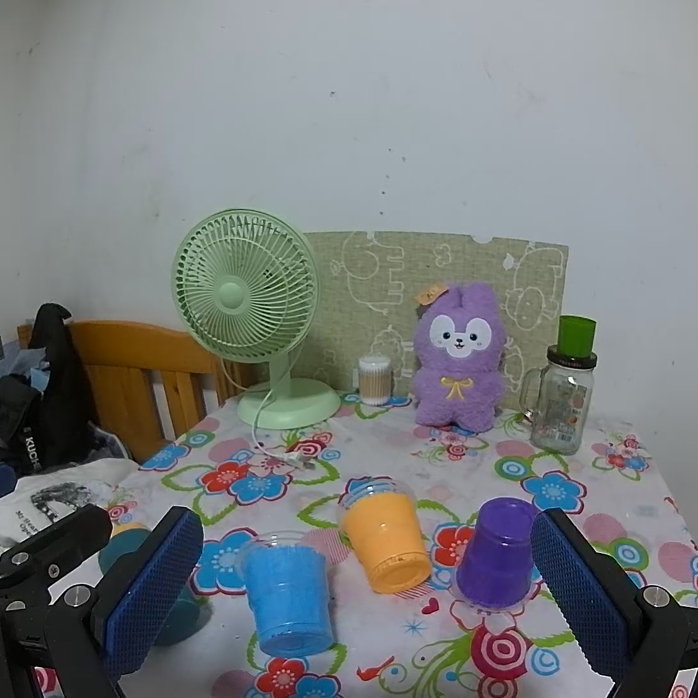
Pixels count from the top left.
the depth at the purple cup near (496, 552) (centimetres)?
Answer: 27 centimetres.
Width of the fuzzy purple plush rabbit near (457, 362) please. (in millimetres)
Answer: 129 millimetres.
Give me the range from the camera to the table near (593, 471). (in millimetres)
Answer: 462 millimetres.
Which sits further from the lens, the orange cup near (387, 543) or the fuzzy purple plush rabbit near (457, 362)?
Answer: The fuzzy purple plush rabbit.
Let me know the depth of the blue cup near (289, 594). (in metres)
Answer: 0.25 metres.
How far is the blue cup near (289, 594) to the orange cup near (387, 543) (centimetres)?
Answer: 9 centimetres.
